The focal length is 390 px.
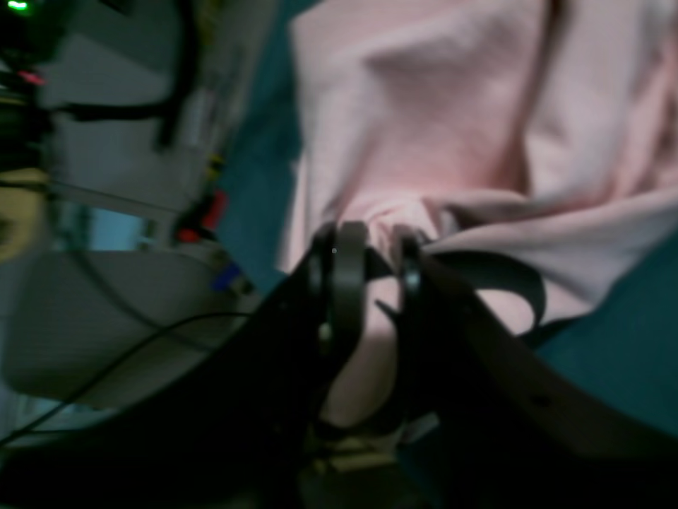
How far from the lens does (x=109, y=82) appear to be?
1.049 m

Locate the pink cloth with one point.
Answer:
(488,128)

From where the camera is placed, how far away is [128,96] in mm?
1061

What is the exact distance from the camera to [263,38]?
0.476 metres

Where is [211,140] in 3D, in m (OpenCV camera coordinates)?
(-0.184, -0.167, 0.585)

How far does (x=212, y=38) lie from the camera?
70.3 centimetres

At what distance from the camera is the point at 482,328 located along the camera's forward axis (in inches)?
2.72

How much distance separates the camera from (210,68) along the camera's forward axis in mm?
676

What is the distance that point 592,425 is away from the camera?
46mm

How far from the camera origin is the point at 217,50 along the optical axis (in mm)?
653

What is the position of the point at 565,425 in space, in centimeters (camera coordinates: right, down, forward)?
(2.9, 2.2, 4.6)
